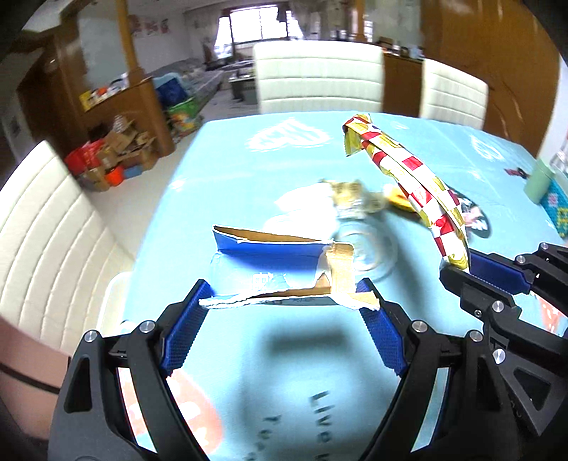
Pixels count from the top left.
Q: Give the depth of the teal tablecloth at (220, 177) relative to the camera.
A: 35 centimeters.
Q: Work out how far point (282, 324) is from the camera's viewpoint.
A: 19 centimeters.
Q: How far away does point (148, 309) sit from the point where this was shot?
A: 20 centimeters.
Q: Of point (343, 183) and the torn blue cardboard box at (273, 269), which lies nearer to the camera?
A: The torn blue cardboard box at (273, 269).
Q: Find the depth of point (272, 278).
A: 12 centimeters.
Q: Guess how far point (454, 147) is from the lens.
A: 40 centimeters.
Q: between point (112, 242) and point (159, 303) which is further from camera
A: Point (112, 242).
